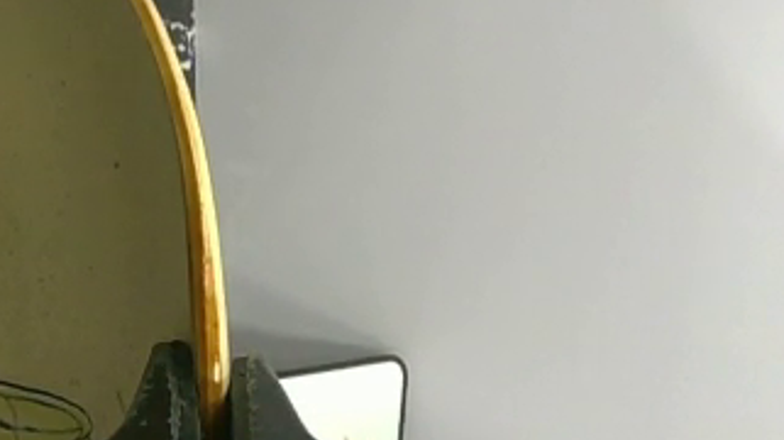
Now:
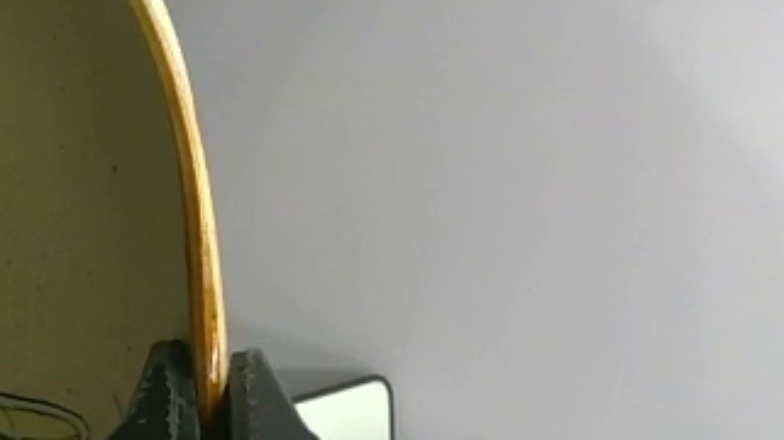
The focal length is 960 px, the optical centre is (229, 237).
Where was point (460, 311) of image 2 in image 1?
[482, 302]
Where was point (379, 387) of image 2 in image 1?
[394, 367]
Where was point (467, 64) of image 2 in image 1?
[516, 56]
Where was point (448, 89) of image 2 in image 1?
[493, 79]
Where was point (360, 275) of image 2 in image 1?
[386, 255]
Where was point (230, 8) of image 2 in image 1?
out of view
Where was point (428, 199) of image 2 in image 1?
[462, 187]
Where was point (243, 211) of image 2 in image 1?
[277, 180]
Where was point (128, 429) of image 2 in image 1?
on the gripper
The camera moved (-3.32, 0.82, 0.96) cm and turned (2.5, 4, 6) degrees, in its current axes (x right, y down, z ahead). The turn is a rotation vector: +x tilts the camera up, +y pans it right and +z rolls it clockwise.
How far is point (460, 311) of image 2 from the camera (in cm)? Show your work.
Match in image 1: (482, 302)
Lens distortion: small
With the camera's turn undone = (482, 302) rotated by (-2.5, -4, -6) degrees = (420, 320)
Disparity in x = 420 − 460 = -40 px
Pixels from centre = 420 − 229 = 191 px
Depth = (focal length × move right − pixels from centre × move ahead) / disparity = (960 × (-3.32) − 191 × 0.96) / (-40) = (-3187.2 − 183.36) / (-40) = -3370.56 / (-40) = 84.3 cm
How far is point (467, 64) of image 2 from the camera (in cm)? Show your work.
Match in image 1: (516, 56)
Lens distortion: small
With the camera's turn undone = (516, 56) rotated by (-2.5, -4, -6) degrees = (425, 77)
Disparity in x = 425 − 467 = -42 px
Pixels from centre = 425 − 229 = 196 px
Depth = (focal length × move right − pixels from centre × move ahead) / disparity = (960 × (-3.32) − 196 × 0.96) / (-42) = (-3187.2 − 188.16) / (-42) = -3375.36 / (-42) = 80.4 cm
